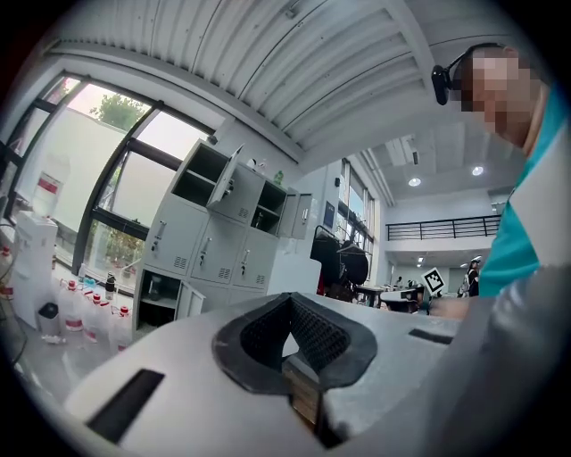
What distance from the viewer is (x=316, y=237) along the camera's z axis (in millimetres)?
1896

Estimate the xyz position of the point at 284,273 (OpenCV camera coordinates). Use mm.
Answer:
(-20, 392, 1076)

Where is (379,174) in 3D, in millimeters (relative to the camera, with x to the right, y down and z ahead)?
(3611, -2008, 4452)

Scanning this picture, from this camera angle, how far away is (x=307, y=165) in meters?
1.955

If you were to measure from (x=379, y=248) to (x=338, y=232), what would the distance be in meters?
3.082

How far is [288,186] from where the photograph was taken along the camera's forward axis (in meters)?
1.891

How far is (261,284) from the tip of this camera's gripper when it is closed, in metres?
1.022

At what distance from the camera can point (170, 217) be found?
66.3 cm

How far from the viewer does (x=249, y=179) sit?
102.0 centimetres

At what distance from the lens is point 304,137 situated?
175.3 centimetres

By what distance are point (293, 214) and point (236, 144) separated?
44.49 inches

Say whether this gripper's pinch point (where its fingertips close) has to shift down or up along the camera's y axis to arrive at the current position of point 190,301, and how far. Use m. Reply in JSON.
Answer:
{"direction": "down", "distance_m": 0.379}

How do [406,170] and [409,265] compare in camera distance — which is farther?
[409,265]

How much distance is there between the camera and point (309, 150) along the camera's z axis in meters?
1.917

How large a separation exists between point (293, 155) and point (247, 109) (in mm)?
908

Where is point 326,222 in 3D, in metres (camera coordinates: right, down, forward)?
(0.750, -0.063, 2.445)

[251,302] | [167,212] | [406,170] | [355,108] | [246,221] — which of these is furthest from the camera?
[406,170]

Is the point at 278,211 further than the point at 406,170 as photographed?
No

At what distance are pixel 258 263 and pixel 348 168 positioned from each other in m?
4.398

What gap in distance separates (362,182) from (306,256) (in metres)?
4.997

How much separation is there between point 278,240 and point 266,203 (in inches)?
19.02

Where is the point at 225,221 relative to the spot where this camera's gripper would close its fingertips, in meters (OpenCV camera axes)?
(-0.430, -0.083, 0.774)

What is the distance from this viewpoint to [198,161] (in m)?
0.940

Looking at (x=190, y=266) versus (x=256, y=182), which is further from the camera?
(x=256, y=182)

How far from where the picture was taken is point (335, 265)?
164.8 centimetres

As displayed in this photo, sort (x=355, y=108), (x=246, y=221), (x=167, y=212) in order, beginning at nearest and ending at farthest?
(x=167, y=212) → (x=246, y=221) → (x=355, y=108)

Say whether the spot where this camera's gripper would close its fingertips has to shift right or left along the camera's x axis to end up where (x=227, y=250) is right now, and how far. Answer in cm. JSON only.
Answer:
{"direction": "left", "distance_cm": 41.7}
